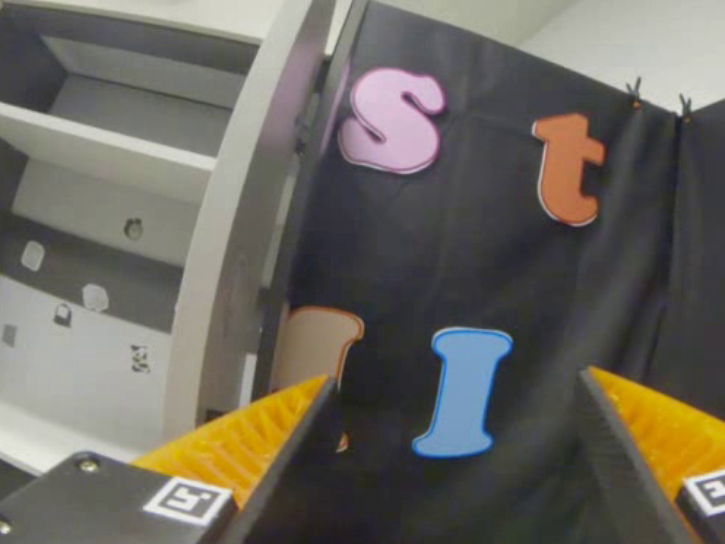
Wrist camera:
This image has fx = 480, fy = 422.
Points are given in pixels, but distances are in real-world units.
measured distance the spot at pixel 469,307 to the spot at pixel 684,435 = 77.1 cm.
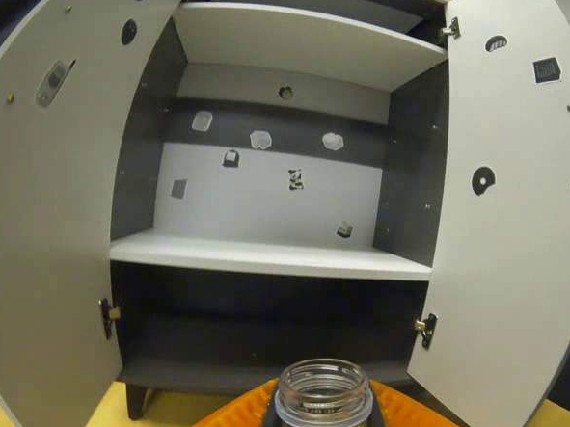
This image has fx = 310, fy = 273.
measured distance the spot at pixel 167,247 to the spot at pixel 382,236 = 43.1 cm.
